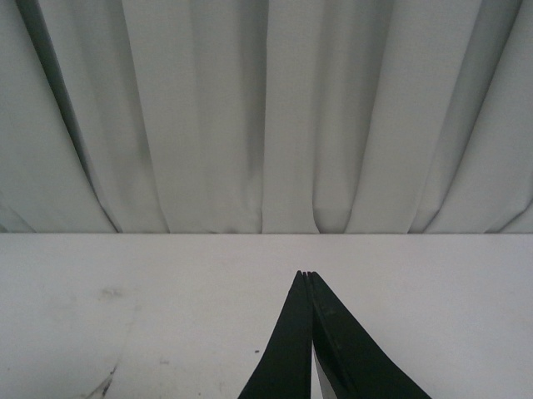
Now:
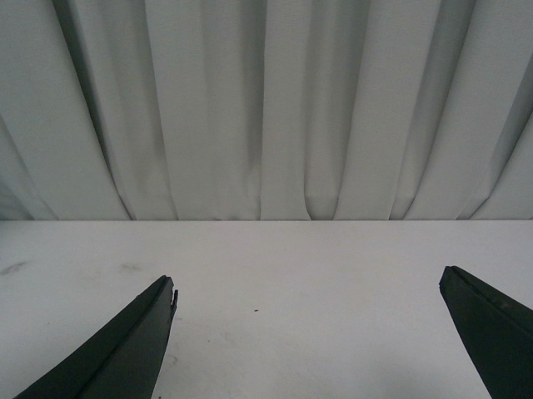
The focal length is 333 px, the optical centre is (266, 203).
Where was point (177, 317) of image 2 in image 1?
[163, 361]
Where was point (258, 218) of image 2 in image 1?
[260, 231]
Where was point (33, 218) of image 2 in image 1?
[7, 230]
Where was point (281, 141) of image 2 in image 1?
[287, 147]
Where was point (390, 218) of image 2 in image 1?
[409, 231]
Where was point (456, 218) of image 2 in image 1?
[485, 231]
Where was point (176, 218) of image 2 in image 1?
[167, 230]
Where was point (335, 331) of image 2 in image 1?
hidden
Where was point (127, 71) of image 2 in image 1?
[100, 64]
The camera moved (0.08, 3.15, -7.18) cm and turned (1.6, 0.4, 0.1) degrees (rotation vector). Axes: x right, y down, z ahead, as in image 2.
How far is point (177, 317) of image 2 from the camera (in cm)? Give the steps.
Same point in image 1: (163, 361)
Lens distortion: small
Without the rotation = (163, 361) rotated by (-1.6, -0.4, -0.1) degrees = (159, 373)
Disparity in y = 373 - 317 = 56 px
Pixels from centre = 373 - 203 = 170 px
Depth = (focal length · move down - pixels from centre · move ahead) / disparity = (333 · 3.15 - 170 · (-7.18)) / 56 = (1048.95 - (-1220.6)) / 56 = 2269.55 / 56 = 40.5 cm
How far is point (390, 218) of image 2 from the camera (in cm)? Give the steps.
Same point in image 1: (409, 231)
Lens distortion: small
Without the rotation = (409, 231) rotated by (-1.6, -0.4, -0.1) degrees = (407, 240)
Disparity in y = 240 - 218 = 22 px
Pixels from centre = 240 - 203 = 37 px
Depth = (focal length · move down - pixels from centre · move ahead) / disparity = (333 · 3.15 - 37 · (-7.18)) / 22 = (1048.95 - (-265.66)) / 22 = 1314.61 / 22 = 59.8 cm
